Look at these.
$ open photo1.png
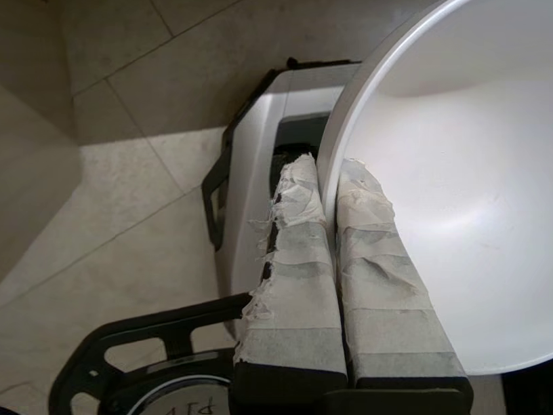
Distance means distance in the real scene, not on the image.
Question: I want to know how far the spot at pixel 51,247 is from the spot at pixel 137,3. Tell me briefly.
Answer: I get 617 millimetres.

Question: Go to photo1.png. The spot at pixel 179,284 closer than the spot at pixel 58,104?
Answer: no

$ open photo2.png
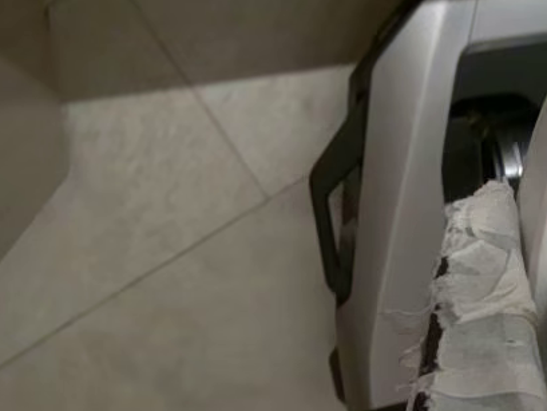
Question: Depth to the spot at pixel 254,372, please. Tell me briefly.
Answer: Close to 1217 millimetres.

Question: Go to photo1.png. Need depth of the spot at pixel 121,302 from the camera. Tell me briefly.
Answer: I'd say 1164 millimetres.

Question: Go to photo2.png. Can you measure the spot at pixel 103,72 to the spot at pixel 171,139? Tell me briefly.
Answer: It comes to 109 millimetres.

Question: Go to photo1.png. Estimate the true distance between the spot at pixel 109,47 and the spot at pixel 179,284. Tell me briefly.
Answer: roughly 610 millimetres

